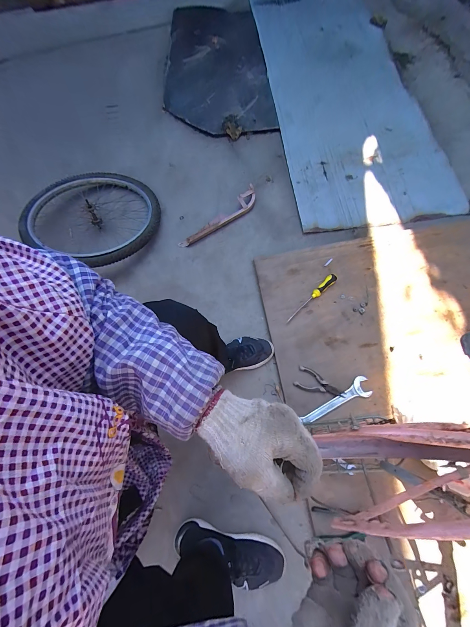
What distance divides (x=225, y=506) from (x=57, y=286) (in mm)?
739

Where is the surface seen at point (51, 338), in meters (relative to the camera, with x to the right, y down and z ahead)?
(-0.157, 0.022, 0.212)

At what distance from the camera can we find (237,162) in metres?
1.133

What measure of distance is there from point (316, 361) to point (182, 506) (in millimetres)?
573

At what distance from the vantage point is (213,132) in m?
1.156

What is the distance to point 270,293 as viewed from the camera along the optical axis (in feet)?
2.897

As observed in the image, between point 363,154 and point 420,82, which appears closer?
point 363,154

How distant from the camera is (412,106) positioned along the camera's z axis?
4.058ft

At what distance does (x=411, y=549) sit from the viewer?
2.045ft

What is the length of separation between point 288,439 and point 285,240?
82.9 cm

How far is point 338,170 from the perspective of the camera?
108.1cm

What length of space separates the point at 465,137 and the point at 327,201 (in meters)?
0.775

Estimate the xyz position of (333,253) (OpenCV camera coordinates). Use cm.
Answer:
(36.8, -22.3, 92.9)

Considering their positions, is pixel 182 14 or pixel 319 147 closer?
pixel 319 147

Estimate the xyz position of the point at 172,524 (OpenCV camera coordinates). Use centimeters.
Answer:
(-17.0, 57.6, 67.8)

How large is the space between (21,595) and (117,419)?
13.0cm

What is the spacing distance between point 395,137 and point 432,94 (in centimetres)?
41.8

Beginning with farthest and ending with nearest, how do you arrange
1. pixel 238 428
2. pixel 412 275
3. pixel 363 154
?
pixel 363 154 > pixel 412 275 > pixel 238 428

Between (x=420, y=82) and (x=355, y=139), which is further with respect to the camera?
(x=420, y=82)

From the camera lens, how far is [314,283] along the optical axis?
887 mm

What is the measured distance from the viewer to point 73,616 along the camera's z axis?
0.156m

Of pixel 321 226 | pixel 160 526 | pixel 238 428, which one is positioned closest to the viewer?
pixel 238 428

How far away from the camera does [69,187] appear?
1.008 metres
